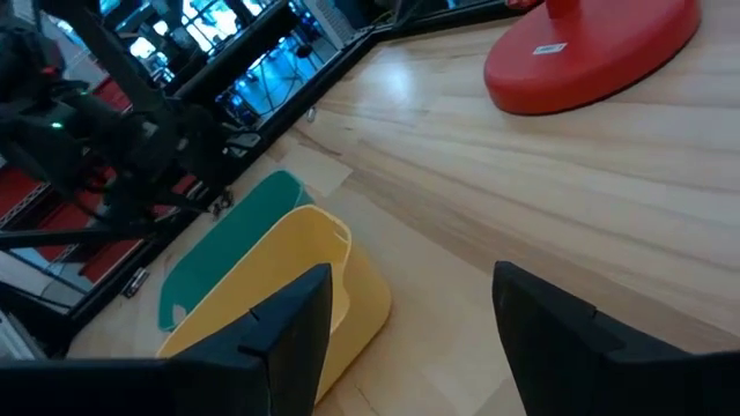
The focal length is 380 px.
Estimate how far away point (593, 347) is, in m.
0.06
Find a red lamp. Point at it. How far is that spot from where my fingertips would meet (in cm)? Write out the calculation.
Where the fingertips would meet: pixel (409, 274), depth ≈ 10.9 cm
Red lamp: pixel (584, 46), depth ≈ 25.7 cm
Ahead = object depth - fingertip depth = 25.7 - 10.9 = 14.8 cm
Right of the fingertips ≈ 13.5 cm
Down from the fingertips ≈ -13.1 cm
Total distance = √(ahead² + right² + down²) = √(14.8² + 13.5² + (-13.1)²) = 23.9 cm
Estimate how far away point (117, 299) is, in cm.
59.6
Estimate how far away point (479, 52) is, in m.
0.42
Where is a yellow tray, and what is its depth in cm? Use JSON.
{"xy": [306, 240], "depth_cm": 28.2}
